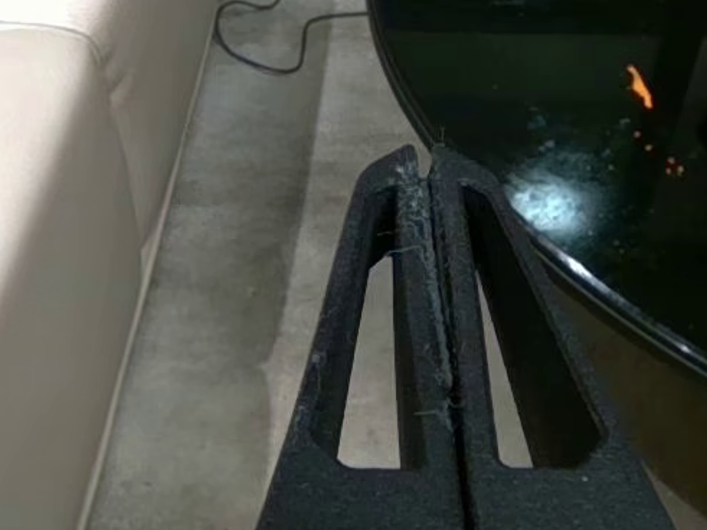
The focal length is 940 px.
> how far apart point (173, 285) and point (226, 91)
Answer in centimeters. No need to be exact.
35 centimeters
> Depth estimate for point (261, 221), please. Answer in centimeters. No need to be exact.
115 centimeters
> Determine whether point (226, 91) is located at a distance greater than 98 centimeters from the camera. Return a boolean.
true
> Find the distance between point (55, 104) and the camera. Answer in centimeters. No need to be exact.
65 centimeters
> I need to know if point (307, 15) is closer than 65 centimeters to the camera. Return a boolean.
false
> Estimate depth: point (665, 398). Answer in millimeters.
962 millimeters
